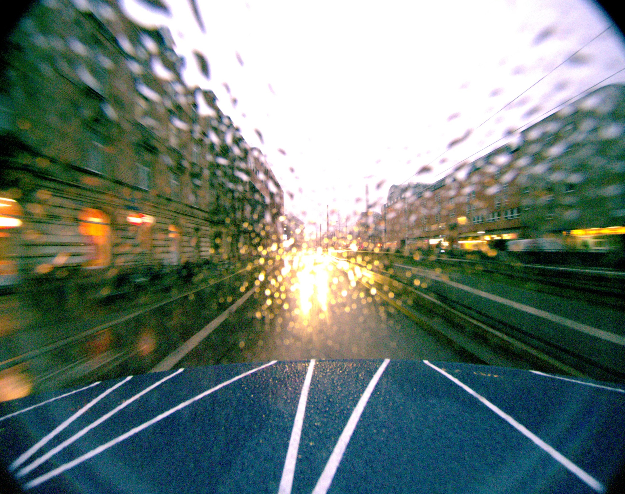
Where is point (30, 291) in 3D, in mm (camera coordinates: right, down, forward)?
(-10522, 1568, 8137)

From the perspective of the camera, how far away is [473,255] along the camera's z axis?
18850 mm

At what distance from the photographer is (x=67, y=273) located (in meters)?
9.29

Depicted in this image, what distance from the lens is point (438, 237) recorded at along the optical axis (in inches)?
1964

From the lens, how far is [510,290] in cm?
817

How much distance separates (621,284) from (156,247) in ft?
74.4

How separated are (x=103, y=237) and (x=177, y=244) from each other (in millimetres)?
5862

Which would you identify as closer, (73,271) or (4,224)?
(4,224)

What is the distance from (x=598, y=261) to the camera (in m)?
10.5

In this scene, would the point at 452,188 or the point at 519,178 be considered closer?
the point at 519,178

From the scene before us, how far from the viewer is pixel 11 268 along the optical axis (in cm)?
814

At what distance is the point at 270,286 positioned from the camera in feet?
33.0

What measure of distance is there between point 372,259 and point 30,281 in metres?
13.3

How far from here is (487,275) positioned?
12.1m

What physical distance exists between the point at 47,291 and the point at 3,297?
982 mm

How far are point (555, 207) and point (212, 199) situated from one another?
4441 centimetres

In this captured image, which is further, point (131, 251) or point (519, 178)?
point (519, 178)

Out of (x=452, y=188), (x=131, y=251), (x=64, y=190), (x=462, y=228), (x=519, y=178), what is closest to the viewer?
(x=64, y=190)

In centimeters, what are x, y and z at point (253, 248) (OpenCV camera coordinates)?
(-1119, -24, 4071)

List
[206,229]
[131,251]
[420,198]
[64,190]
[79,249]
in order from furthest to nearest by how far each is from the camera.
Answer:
[420,198] > [206,229] > [131,251] > [79,249] > [64,190]

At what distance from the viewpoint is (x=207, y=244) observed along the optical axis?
2138cm

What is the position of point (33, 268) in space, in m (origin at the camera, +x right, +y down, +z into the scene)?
(-10.58, 0.71, 8.28)

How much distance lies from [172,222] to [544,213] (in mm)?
46587
